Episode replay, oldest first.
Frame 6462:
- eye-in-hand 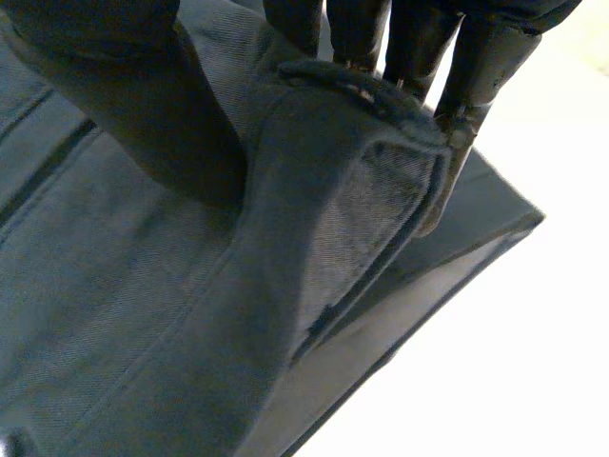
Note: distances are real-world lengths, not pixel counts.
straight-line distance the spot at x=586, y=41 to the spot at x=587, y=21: 0.03 metres
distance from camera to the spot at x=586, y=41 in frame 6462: 0.57 metres
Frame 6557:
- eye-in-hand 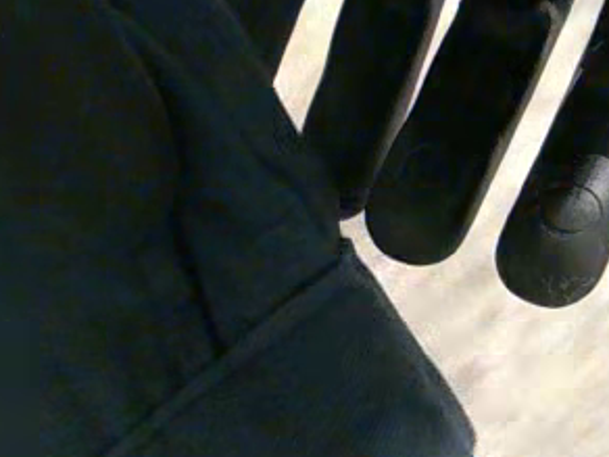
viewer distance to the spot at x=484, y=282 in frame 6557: 0.66 metres
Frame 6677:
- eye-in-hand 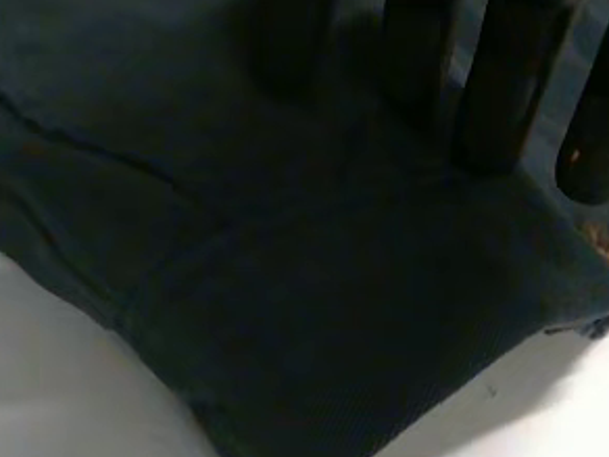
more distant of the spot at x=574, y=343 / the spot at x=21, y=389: The spot at x=574, y=343
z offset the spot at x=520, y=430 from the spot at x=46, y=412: 0.06 metres
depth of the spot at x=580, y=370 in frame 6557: 0.63 metres
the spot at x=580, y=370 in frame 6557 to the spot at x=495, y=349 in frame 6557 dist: 0.07 metres
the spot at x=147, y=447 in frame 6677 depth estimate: 0.13 metres
